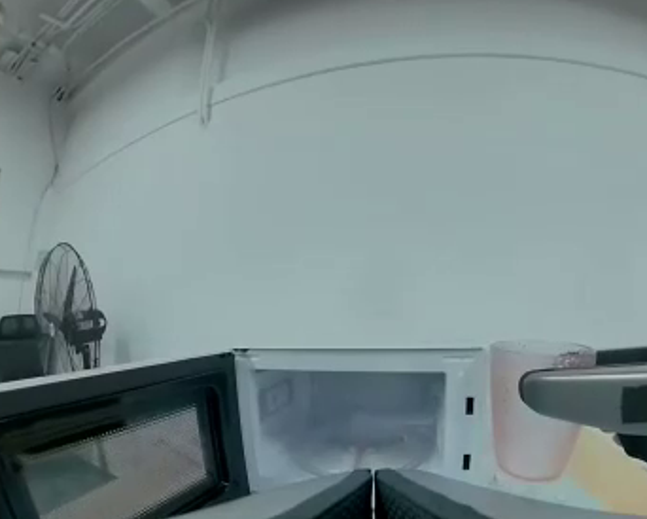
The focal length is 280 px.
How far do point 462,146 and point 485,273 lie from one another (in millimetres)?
488

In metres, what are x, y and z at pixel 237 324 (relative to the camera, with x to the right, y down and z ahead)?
(-0.361, 0.259, 1.155)

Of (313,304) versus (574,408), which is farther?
(313,304)

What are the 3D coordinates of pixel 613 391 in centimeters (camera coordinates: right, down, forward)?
(13.8, 5.5, 8.4)

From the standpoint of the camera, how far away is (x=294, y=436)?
48.8 cm

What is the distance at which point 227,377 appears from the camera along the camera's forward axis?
362 millimetres

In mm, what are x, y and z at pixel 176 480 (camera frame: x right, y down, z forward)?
(-193, 255, 269)

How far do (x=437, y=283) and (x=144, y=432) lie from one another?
2.972ft

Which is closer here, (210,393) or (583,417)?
(583,417)

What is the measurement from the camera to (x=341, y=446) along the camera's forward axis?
0.45 meters

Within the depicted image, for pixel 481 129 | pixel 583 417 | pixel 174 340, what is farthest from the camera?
pixel 174 340

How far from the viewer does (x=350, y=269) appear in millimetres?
1042

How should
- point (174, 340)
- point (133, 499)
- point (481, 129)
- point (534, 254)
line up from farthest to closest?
1. point (174, 340)
2. point (481, 129)
3. point (534, 254)
4. point (133, 499)

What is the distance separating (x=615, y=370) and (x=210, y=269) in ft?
4.33

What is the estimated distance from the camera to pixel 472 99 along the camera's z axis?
102.7cm

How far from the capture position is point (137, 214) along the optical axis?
1.48 metres

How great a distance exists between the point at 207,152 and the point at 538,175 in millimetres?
1419

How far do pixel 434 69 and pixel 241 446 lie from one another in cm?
143.8

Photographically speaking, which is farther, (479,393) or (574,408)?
(479,393)

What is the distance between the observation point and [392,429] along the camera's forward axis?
1.703ft

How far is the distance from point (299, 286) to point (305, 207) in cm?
31.2

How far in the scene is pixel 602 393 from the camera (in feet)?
0.29

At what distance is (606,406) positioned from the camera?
0.09m
